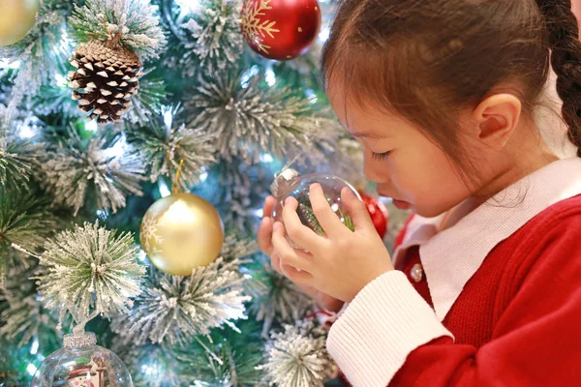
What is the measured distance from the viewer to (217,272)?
0.74 meters

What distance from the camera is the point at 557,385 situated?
0.54 metres

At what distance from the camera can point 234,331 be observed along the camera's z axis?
0.83m

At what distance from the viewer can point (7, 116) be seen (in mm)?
693

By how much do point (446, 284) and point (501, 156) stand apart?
0.57ft

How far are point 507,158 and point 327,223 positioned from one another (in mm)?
247

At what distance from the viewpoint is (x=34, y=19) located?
25.8 inches

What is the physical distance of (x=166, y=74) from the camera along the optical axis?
0.79 m

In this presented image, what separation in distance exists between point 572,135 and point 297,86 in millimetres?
395

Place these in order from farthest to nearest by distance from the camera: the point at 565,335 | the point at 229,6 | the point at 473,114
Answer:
the point at 229,6
the point at 473,114
the point at 565,335

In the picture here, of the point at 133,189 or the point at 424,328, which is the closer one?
the point at 424,328

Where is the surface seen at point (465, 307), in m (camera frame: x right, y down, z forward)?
(0.21, 0.13, 0.66)

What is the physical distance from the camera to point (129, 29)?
65cm

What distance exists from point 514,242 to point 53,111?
2.02 feet

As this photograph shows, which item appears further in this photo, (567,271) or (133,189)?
(133,189)

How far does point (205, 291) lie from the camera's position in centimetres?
72

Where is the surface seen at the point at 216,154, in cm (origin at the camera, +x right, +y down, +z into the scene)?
(-11, -6, 83)

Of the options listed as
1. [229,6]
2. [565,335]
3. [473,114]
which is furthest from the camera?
[229,6]

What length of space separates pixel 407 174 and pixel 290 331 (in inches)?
11.4

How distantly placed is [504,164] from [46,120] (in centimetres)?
61

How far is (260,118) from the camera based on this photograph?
0.77 meters

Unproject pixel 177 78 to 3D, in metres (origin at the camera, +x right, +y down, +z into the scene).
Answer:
(-0.16, -0.17, 0.80)
